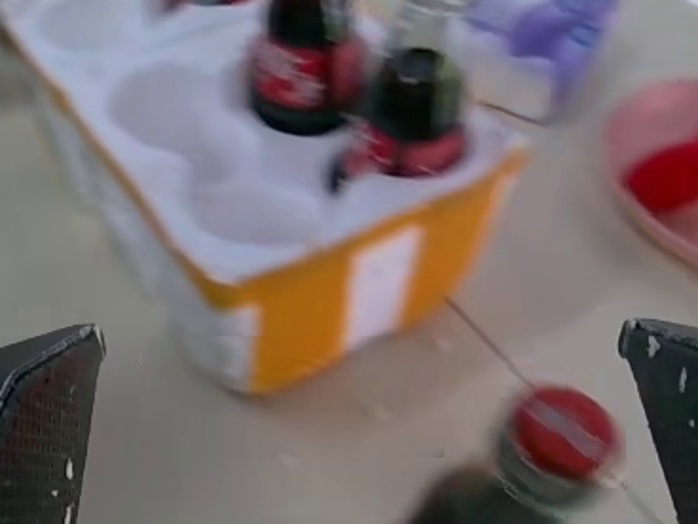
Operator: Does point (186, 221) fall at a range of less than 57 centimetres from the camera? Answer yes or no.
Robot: Yes.
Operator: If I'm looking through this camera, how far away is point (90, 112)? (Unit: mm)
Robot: 349 millimetres.
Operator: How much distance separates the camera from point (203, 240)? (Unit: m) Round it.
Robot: 0.30 metres.
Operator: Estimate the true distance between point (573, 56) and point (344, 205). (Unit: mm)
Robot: 299 millimetres.
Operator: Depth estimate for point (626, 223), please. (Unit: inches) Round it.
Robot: 20 inches.
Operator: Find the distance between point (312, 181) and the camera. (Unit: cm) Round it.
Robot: 35 centimetres.
